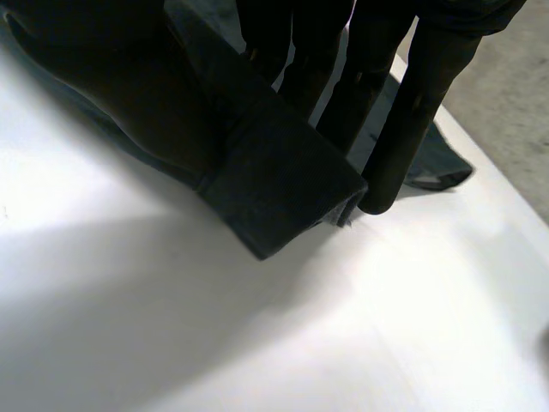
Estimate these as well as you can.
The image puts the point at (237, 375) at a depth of 14.9 cm.
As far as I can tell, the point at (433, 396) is 19.2 cm from the camera.
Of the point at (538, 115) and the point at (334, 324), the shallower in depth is the point at (334, 324).
